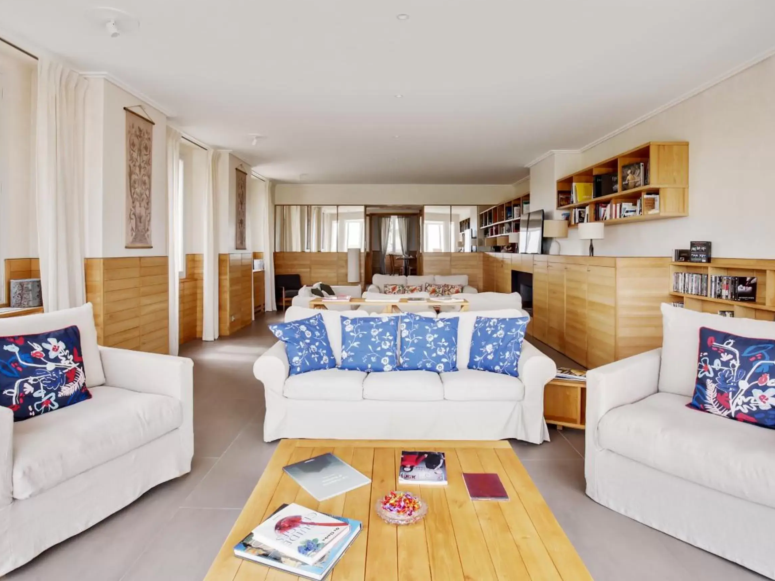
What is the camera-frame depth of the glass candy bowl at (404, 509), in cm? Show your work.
Edge pixels: (376, 507), (427, 507)
Actual span across the view ≈ 17.2 cm
Apparent span = 427 − 376 = 51 px
Focal length ≈ 460 px
Distance = focal length × actual span / apparent span = 460 × 17.2 / 51 = 155.1 cm
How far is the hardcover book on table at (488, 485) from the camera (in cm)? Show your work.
Edge pixels: (462, 474), (508, 499)
Actual span across the view ≈ 19.5 cm
Apparent span = √((508 − 462)² + (499 − 474)²) = 52 px
Distance = focal length × actual span / apparent span = 460 × 19.5 / 52 = 172.5 cm
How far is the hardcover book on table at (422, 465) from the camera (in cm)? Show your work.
Edge pixels: (399, 468), (446, 468)
Actual span across the view ≈ 18.8 cm
Apparent span = 446 − 399 = 47 px
Distance = focal length × actual span / apparent span = 460 × 18.8 / 47 = 184.0 cm
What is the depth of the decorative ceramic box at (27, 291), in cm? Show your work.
Edge pixels: (9, 293), (42, 292)
Actual span across the view ≈ 23.5 cm
Apparent span = √((42 − 9)² + (293 − 292)²) = 33 px
Distance = focal length × actual span / apparent span = 460 × 23.5 / 33 = 327.6 cm
